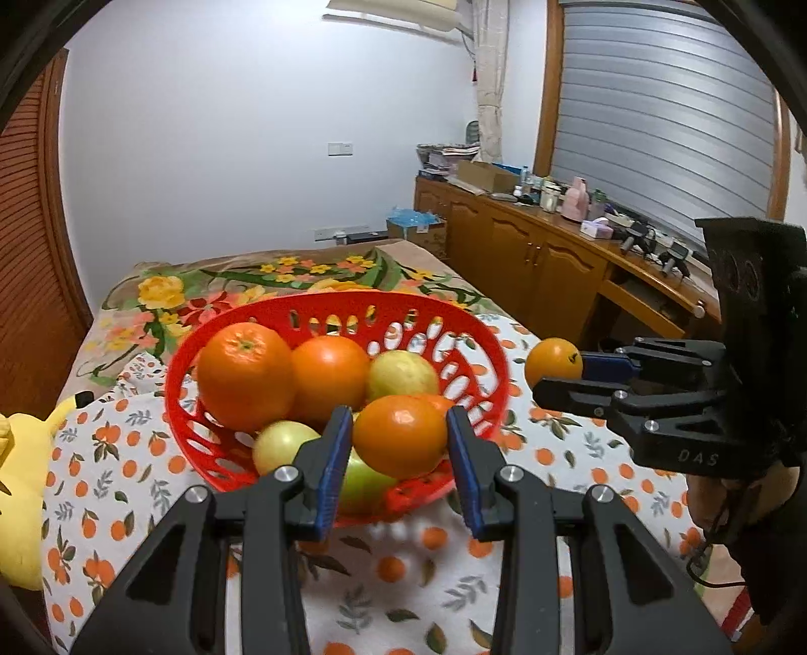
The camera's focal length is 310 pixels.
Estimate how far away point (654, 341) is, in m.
0.162
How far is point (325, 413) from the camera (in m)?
0.244
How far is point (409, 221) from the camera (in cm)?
185.2
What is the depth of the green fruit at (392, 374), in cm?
24.9
